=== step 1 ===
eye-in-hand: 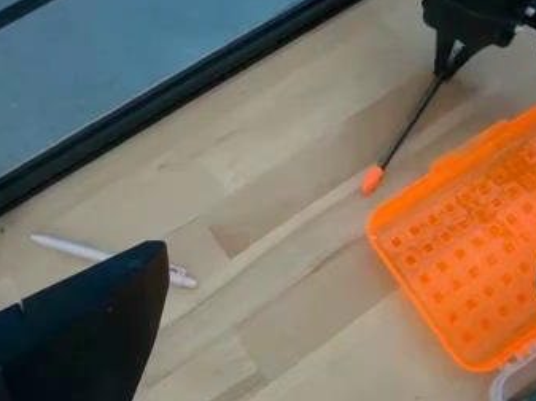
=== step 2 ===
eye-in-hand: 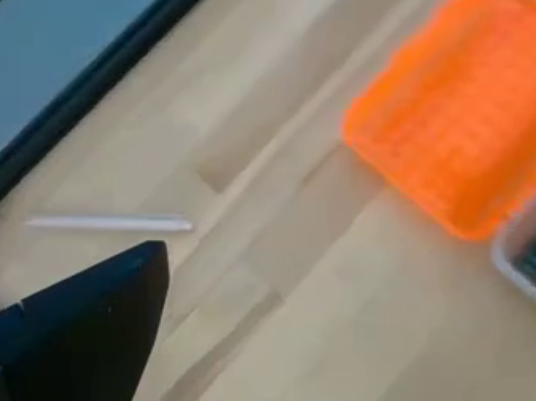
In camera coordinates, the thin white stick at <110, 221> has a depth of forty-one centimetres.
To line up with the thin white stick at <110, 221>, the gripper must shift left.
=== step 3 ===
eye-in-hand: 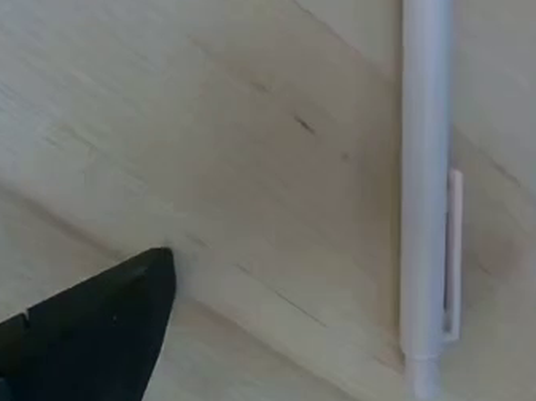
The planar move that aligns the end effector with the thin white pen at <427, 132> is one centimetre right and three centimetres up.
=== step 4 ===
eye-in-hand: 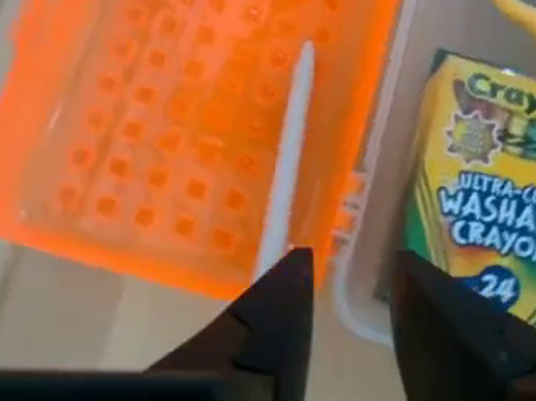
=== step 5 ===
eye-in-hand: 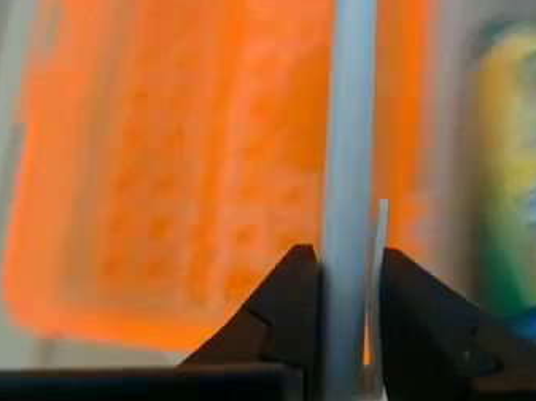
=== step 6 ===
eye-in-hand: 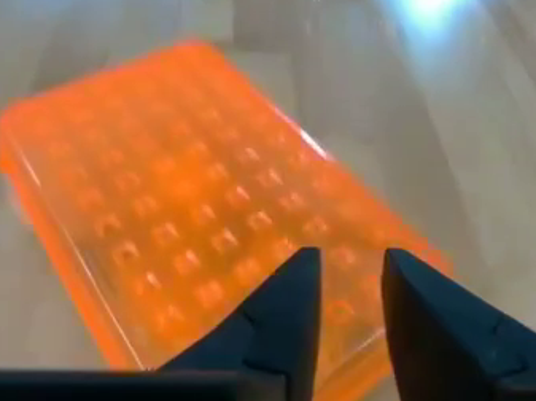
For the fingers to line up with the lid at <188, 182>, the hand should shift six centimetres left.
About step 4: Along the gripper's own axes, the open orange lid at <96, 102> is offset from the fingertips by ten centimetres left, one centimetre up and thirteen centimetres forward.
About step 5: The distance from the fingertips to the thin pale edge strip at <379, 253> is one centimetre.
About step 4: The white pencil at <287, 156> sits twelve centimetres from the gripper's fingertips.
